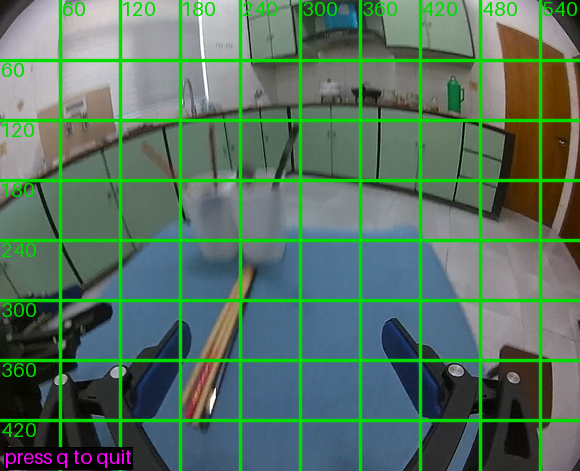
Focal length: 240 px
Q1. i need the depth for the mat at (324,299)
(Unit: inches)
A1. 11.2 inches

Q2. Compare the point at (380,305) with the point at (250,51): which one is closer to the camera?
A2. the point at (380,305)

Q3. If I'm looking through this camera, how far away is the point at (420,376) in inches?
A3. 2.5 inches

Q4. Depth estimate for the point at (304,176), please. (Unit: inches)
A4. 99.4 inches

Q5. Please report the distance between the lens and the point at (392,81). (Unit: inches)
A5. 75.7 inches

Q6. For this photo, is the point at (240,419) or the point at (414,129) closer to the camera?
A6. the point at (240,419)

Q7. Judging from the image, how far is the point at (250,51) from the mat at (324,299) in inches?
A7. 117.9 inches

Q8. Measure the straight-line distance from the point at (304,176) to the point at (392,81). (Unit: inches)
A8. 56.9 inches

